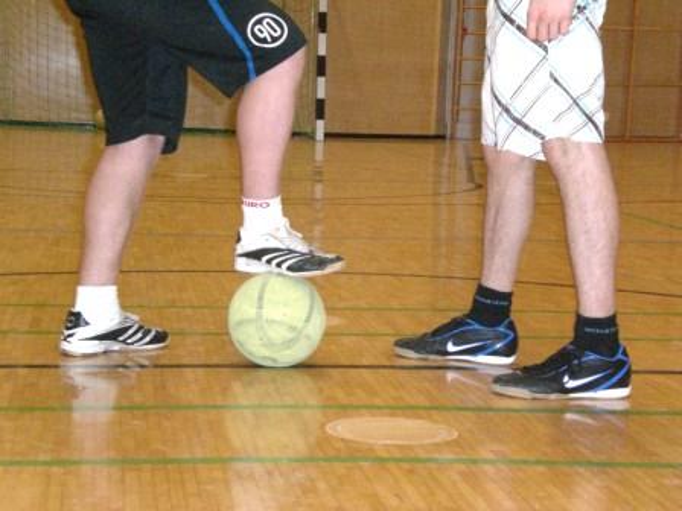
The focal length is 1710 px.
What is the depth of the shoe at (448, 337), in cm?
404.6
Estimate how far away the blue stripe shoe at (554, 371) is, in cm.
363.0
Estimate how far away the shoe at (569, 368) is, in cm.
363.0
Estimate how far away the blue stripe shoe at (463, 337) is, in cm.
404.6
